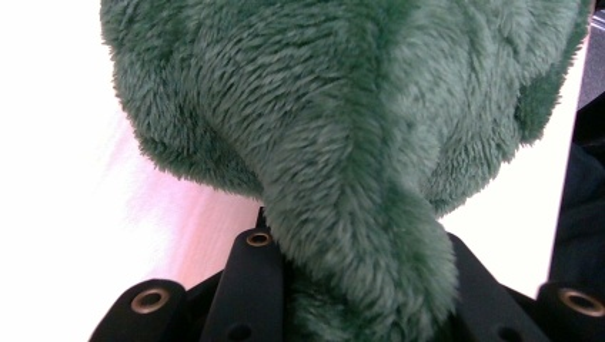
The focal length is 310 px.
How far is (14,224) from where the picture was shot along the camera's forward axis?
17.3 cm

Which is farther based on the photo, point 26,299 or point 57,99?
point 57,99

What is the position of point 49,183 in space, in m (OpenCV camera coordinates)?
(-0.148, 0.007, 0.179)

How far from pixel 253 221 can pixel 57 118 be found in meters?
0.134

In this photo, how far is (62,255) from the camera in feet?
0.567

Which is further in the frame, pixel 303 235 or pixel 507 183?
pixel 507 183

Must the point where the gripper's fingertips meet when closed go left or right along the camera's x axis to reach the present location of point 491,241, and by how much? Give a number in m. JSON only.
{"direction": "right", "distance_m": 0.115}

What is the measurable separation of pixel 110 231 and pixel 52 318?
0.053 meters

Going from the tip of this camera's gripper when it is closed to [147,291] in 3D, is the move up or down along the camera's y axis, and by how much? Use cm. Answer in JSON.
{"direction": "down", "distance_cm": 1.8}

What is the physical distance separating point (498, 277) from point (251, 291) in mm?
200

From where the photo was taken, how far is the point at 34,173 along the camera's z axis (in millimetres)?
180

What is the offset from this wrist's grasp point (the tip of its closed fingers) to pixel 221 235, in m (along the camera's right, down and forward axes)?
(-0.058, 0.031, 0.071)

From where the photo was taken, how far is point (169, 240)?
18.1 centimetres

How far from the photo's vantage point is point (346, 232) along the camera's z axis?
0.063m

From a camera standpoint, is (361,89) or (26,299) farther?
(26,299)

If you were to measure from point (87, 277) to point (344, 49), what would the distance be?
18.9 cm

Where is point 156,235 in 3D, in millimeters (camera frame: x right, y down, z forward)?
(-86, 38, 181)

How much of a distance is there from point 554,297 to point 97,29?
26.0 cm

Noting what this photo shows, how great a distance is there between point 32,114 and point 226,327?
0.210m

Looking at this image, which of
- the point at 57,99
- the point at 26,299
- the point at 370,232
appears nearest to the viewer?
the point at 370,232

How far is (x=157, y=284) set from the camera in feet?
0.218

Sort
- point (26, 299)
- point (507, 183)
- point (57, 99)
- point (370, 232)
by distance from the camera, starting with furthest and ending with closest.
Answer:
point (507, 183), point (57, 99), point (26, 299), point (370, 232)

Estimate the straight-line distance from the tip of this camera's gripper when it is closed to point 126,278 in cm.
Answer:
13.6

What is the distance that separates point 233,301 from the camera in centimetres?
5.9

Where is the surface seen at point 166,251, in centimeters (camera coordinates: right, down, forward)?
(-7.9, 4.7, 17.9)

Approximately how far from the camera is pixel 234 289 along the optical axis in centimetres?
6.2

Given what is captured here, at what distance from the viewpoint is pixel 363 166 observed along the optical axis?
64 millimetres
